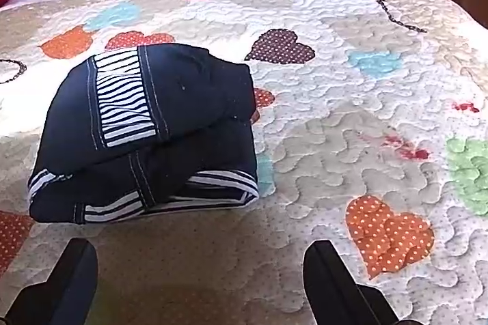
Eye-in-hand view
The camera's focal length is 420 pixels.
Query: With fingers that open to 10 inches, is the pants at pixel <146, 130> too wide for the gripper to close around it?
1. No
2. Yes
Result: 1. No
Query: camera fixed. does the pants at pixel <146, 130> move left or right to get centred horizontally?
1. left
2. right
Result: 2. right
